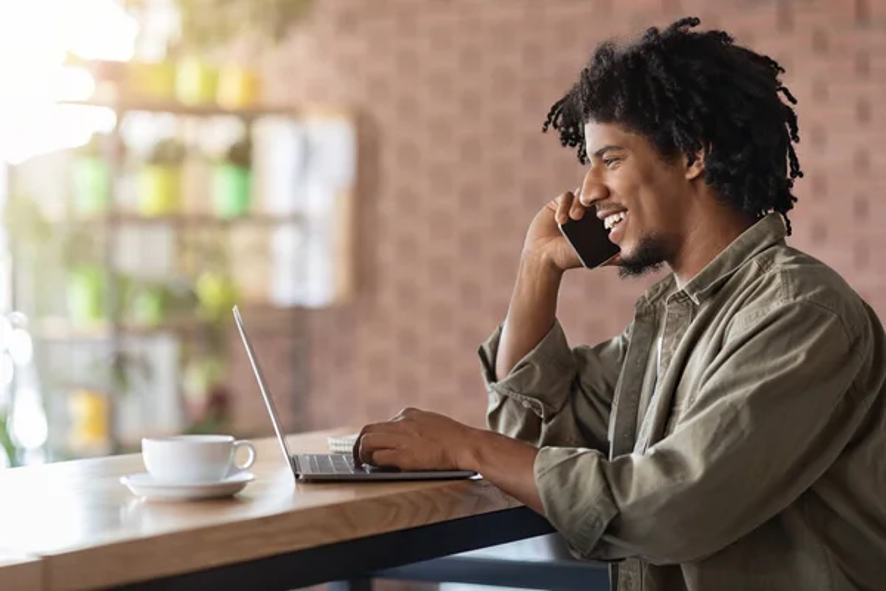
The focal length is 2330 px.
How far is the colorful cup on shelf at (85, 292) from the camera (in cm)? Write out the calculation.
Endpoints: (84, 266), (86, 325)
Actual size: about 19.7 cm
Size in the image = sqrt((86 - 84)^2 + (325 - 266)^2) = 59 px
Distance = focal length * actual size / size in the image = 2330 * 19.7 / 59 = 778.0 cm
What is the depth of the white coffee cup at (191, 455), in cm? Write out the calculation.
Endpoints: (143, 458), (255, 458)
Actual size: about 12.1 cm
Size in the image = 255 - 143 = 112 px
Distance = focal length * actual size / size in the image = 2330 * 12.1 / 112 = 251.7 cm
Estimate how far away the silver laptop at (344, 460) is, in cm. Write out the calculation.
Endpoints: (233, 308), (475, 477)
Actual size: about 35.5 cm
Size in the image = sqrt((475 - 233)^2 + (477 - 308)^2) = 295 px
Distance = focal length * actual size / size in the image = 2330 * 35.5 / 295 = 280.4 cm
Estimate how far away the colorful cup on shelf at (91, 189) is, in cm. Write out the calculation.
Endpoints: (89, 155), (89, 216)
Actual size: about 20.0 cm
Size in the image = 216 - 155 = 61 px
Distance = focal length * actual size / size in the image = 2330 * 20.0 / 61 = 763.9 cm
